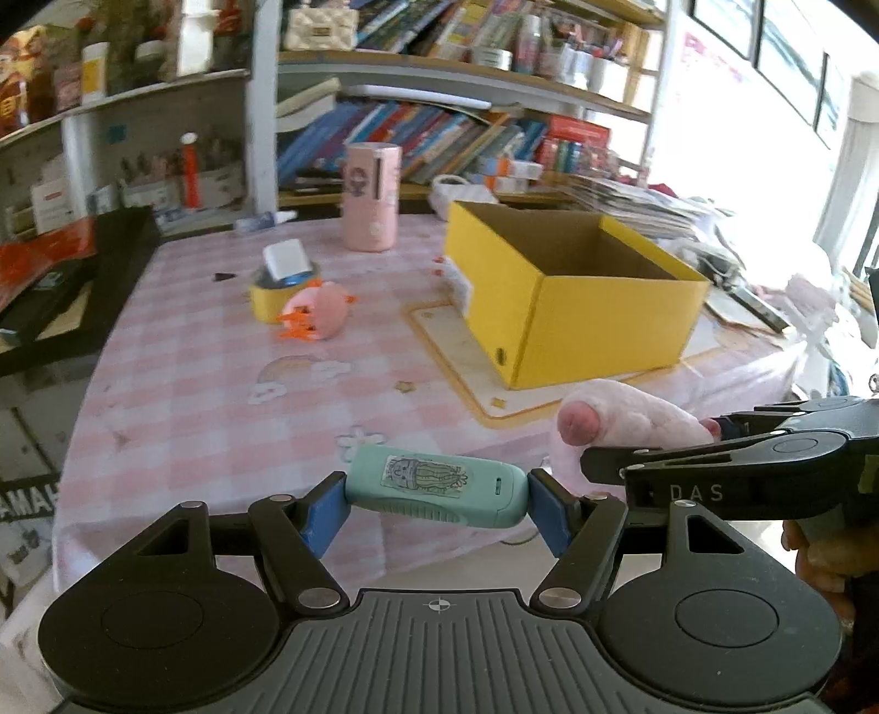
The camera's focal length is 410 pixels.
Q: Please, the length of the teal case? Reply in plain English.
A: 62 millimetres, roughly.
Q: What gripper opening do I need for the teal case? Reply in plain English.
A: 23 millimetres or so.
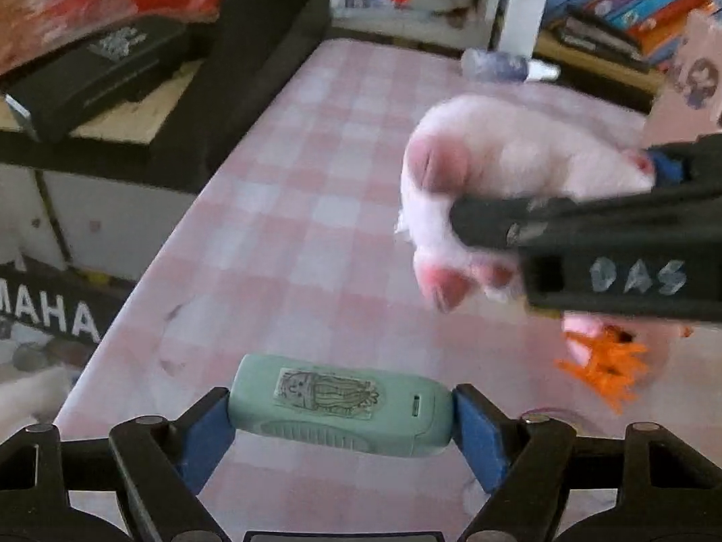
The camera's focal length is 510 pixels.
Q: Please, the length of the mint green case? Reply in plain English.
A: 62 millimetres, roughly.
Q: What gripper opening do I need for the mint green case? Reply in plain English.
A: 22 millimetres or so.
